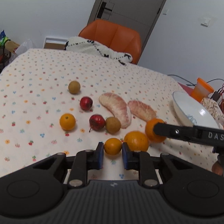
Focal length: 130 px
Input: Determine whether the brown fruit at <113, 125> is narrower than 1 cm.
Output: No
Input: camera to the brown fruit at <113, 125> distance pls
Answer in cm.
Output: Roughly 20 cm from the viewpoint.
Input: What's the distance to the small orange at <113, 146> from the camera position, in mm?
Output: Maybe 161 mm.
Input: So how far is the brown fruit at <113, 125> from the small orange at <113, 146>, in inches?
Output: Close to 2 in.
